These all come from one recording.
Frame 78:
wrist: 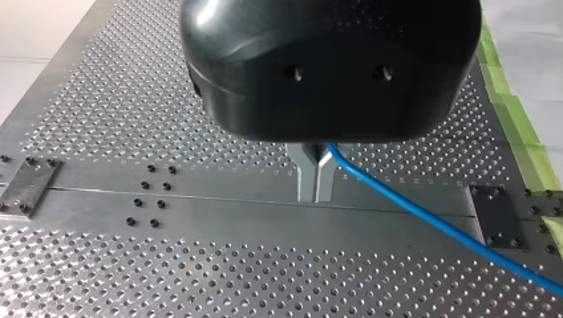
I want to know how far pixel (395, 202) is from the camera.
The distance between the lens and pixel (395, 202) is 21.6 inches.
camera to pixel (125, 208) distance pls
The z-distance from the camera to pixel (125, 208) is 20.9 inches.
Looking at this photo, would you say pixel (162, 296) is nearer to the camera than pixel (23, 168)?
Yes
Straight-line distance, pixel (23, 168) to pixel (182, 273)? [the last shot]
Between pixel (23, 168) and pixel (182, 273), the distance is 11.4 inches.
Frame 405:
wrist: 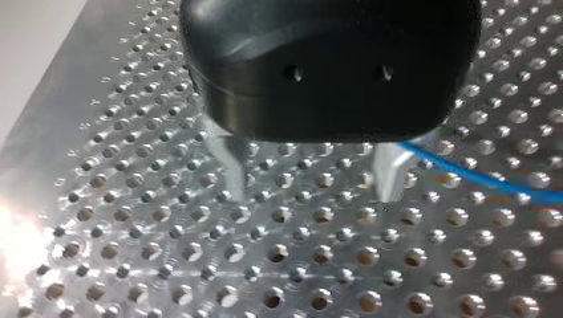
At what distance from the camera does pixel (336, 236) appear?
Judging by eye, pixel (336, 236) is 7.3 inches from the camera.
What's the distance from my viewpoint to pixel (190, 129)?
From where the picture was taken, pixel (190, 129) is about 9.1 inches away.
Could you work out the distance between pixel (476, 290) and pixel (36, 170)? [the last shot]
A straight line from pixel (476, 290) to pixel (36, 170) would be 9.1 inches long.
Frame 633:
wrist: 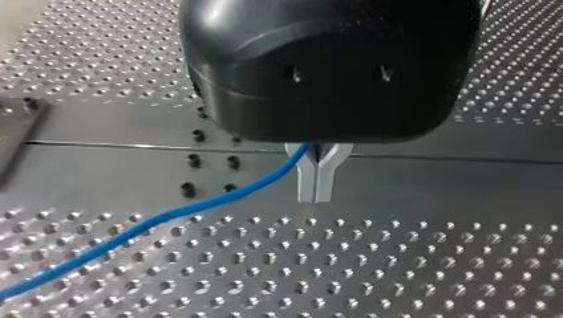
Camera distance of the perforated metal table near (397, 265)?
The perforated metal table near (397, 265) has a depth from the camera of 10.4 inches.
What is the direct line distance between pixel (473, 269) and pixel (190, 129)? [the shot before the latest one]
A string stretched from pixel (473, 269) to pixel (190, 129) would measure 6.3 inches.
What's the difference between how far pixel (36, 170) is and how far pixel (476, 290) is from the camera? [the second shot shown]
From the viewpoint, pixel (36, 170) is farther than pixel (476, 290) by approximately 2.4 inches.
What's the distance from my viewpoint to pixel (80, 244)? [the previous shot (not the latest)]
In camera coordinates, pixel (80, 244) has a depth of 7.7 inches.
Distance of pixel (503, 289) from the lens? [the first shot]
From the lens, pixel (503, 289) is about 18.6 inches away.
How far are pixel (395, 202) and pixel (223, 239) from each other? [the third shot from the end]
distance from pixel (395, 202) to pixel (223, 239) is roughly 9.2 inches
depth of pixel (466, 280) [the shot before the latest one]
The camera is separated from pixel (466, 280) by 6.6 inches.
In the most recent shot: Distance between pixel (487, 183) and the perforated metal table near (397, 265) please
The 3D distance between pixel (487, 183) and the perforated metal table near (397, 265) comes to 4.7 inches.
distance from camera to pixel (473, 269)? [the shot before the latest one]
Measured from the camera, pixel (473, 269) is 6.7 inches away.
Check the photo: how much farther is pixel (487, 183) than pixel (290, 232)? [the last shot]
The distance from the camera to pixel (487, 183) minus the distance to pixel (290, 232) comes out to 2.0 inches.
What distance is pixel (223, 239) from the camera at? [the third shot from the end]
The estimated depth of pixel (223, 239) from the camera is 19.8 inches.
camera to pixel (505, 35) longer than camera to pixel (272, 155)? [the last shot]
Yes
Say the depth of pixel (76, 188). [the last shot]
The camera is separated from pixel (76, 188) by 11.2 inches.
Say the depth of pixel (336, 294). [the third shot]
The camera is separated from pixel (336, 294) by 9.7 inches.
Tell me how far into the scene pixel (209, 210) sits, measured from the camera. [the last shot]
Pixel (209, 210) appears at a camera distance of 11.1 inches.
